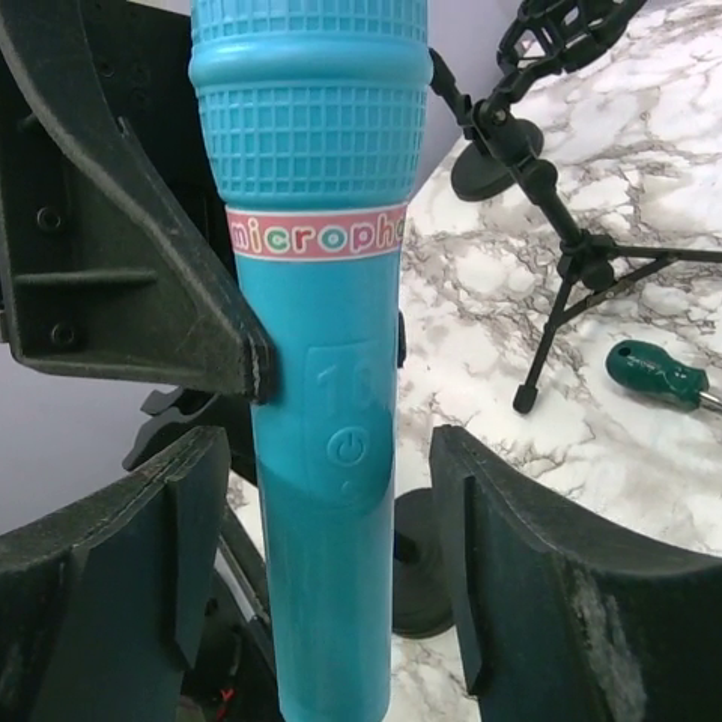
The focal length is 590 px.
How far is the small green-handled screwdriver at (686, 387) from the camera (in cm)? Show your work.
Actual size ≈ 2.5 cm
Edge pixels: (678, 405), (696, 369)
Size in the image = sqrt((696 - 678)^2 + (405 - 369)^2) = 40 px
Distance = focal length * actual size / size in the image = 590 * 2.5 / 40 = 36.9 cm
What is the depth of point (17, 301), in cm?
14.6
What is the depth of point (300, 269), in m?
0.106
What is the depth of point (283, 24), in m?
0.091
